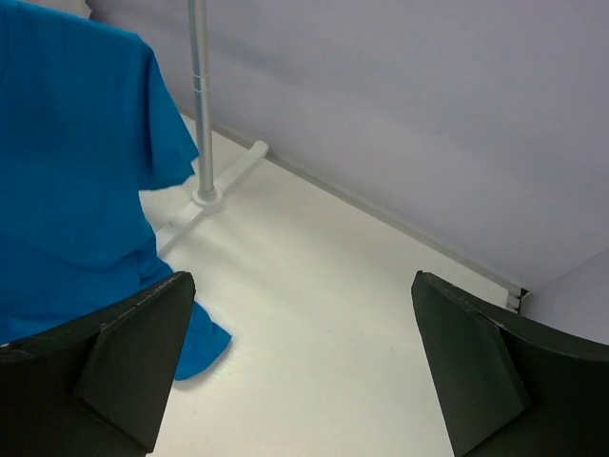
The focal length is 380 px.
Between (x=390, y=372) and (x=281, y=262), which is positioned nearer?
(x=390, y=372)

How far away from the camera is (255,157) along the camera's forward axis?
0.784 metres

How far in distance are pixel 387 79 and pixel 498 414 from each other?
0.593 metres

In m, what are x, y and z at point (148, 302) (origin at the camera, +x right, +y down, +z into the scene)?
(-0.044, 0.022, 0.109)

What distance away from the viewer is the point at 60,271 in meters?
0.491

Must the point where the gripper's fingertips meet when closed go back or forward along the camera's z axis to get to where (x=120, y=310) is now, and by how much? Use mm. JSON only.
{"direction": "back", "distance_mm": 48}

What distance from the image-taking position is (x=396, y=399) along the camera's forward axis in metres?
0.582

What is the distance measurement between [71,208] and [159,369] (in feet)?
1.333

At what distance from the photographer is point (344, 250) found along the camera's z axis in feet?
2.365

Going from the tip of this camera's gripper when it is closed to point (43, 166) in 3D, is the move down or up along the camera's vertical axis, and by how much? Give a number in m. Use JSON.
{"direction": "up", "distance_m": 0.086}

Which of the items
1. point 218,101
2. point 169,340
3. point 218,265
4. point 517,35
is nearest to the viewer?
point 169,340

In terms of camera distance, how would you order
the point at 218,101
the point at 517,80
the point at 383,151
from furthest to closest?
the point at 218,101, the point at 383,151, the point at 517,80

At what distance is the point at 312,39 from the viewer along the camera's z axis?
2.007 feet

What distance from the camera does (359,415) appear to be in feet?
1.831

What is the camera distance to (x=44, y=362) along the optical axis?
0.066 m

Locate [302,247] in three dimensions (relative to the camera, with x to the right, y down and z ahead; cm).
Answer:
(0.2, 3.8, 70.7)

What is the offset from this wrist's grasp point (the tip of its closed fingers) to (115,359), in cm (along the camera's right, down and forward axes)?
(-4.5, 1.1, -6.0)

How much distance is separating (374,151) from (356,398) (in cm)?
43.0

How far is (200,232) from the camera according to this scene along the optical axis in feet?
2.224

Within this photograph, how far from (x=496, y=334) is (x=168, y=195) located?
27.40 inches

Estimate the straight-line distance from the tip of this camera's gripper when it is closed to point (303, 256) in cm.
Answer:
54.7

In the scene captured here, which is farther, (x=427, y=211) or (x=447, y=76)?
(x=427, y=211)

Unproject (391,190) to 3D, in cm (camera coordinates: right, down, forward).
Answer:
(18.1, -7.2, 75.3)

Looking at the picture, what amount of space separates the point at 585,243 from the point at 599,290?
0.090 meters

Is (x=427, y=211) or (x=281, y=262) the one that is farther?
(x=427, y=211)

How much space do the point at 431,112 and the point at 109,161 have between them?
0.477 meters

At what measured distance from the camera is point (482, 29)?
0.489 m
